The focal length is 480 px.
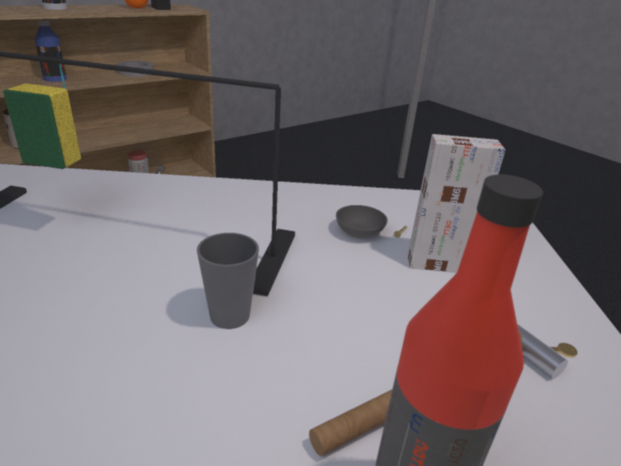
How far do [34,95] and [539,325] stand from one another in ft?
2.33

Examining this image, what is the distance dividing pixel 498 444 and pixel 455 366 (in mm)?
243

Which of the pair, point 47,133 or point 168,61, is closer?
point 47,133

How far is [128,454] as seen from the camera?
43.0 centimetres

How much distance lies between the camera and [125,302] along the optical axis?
606mm

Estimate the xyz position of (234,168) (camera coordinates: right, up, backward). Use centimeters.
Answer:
(-45.5, 38.6, -283.1)

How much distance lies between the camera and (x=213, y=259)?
1.895 feet

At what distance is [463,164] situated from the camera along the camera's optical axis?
2.044 ft

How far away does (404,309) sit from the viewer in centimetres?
63.0

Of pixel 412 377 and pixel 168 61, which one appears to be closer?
pixel 412 377

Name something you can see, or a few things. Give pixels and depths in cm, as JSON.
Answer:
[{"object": "key", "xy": [566, 349], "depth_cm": 58.0}, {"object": "cup", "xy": [228, 279], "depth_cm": 52.8}, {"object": "bowl", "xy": [361, 220], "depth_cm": 81.3}, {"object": "box", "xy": [450, 199], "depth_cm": 65.0}]

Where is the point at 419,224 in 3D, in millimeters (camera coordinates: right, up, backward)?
(154, 12, -674)

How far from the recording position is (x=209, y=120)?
170.2cm

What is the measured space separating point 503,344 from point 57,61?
61.5 centimetres

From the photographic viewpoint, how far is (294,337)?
0.57 m

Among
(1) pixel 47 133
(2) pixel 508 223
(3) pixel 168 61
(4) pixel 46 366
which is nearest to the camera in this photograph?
(2) pixel 508 223

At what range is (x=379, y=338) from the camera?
0.58m

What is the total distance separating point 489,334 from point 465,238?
42.4 centimetres
